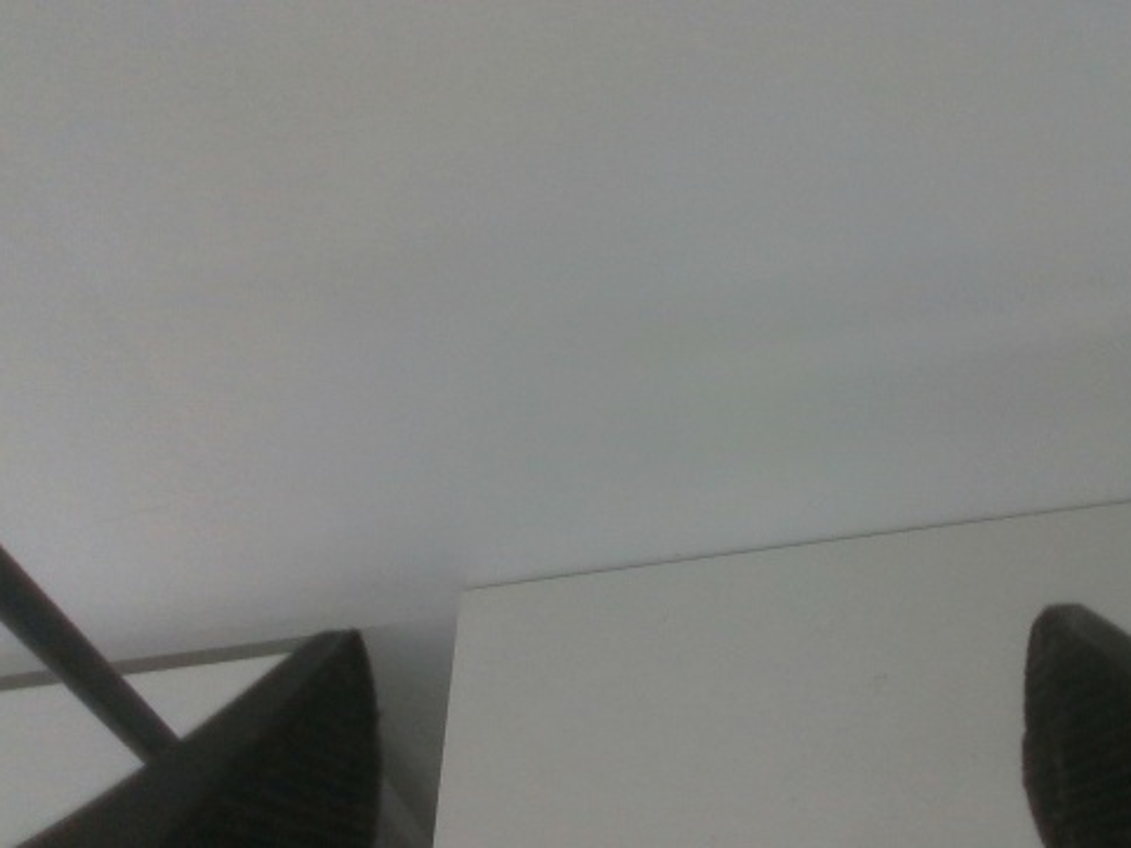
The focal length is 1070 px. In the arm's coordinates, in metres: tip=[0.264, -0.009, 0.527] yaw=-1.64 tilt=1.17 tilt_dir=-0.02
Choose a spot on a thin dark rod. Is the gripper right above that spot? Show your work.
Thin dark rod: pixel (29, 625)
Spot straight below the gripper: below the picture
Gap right in the picture ≈ -0.317 m
Gap up in the picture ≈ 0.210 m
Picture right, in the arm's axes = (cos(yaw), sin(yaw)) = (cos(-1.64), sin(-1.64)) = (-0.069, -0.998)
Picture up, in the arm's axes = (-sin(yaw), cos(yaw)) = (0.998, -0.069)
Move = gap right · picture right + gap up · picture up = -0.317 · (-0.069, -0.998) + 0.210 · (0.998, -0.069) = (0.231, 0.302) m
Target = tip + move = (0.264, -0.009) + (0.231, 0.302) = (0.495, 0.293) m
Length of the move = √(0.231² + 0.302²) = 0.380 m
Lined up (within 0.02 m)? 0.380 ≥ 0.02, so no
